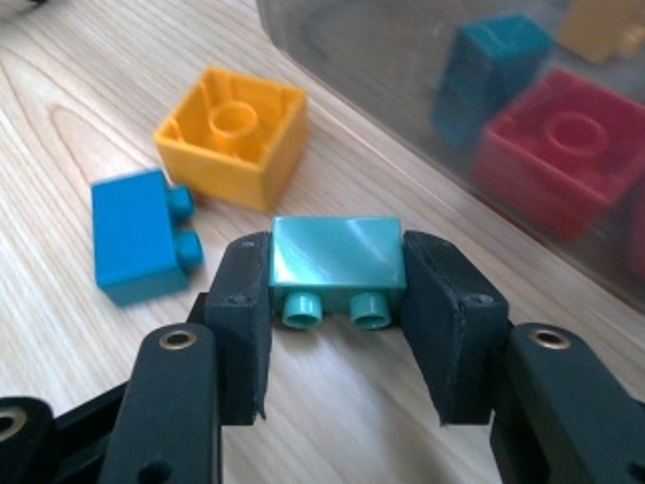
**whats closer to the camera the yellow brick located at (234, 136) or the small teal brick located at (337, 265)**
the small teal brick

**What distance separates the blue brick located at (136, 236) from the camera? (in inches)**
about 4.2 in

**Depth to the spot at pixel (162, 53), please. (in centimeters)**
about 16.7 cm

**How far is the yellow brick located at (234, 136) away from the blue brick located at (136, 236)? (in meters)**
about 0.036 m

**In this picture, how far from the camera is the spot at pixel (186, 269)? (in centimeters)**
about 11.0 cm

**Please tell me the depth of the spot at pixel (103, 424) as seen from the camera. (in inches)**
about 2.4 in

